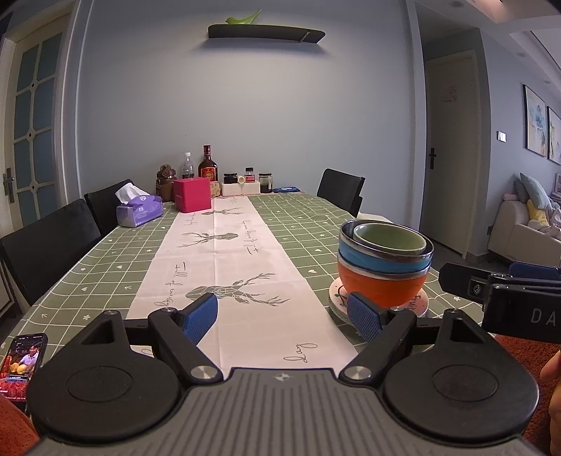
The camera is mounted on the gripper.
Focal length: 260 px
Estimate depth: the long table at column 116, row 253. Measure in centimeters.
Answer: I'd estimate 56.0 cm.
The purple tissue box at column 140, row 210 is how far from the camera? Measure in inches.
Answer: Somewhere near 30.9 in.
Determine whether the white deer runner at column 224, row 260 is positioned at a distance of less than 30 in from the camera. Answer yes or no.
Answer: yes
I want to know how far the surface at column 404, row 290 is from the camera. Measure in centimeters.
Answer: Close to 28.5 cm.
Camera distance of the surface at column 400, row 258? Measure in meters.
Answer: It's about 0.271 m away.
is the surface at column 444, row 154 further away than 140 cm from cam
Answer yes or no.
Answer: yes
